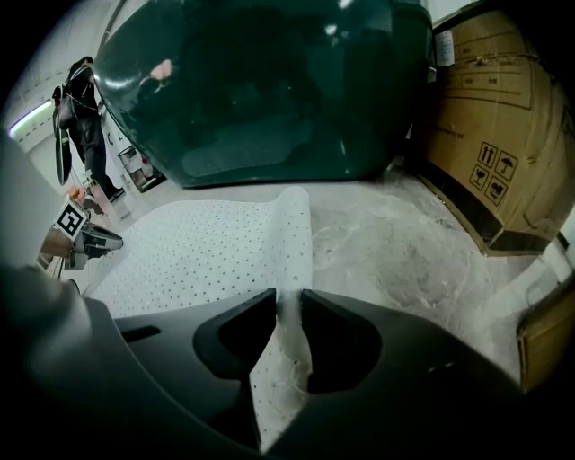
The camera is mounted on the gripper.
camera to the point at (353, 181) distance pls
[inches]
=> 13.5 inches
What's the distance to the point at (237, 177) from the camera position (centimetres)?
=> 35.2 centimetres
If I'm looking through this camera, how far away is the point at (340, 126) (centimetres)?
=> 22.9 centimetres
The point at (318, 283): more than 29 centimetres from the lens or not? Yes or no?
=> No
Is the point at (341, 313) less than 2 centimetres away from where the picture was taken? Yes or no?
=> No
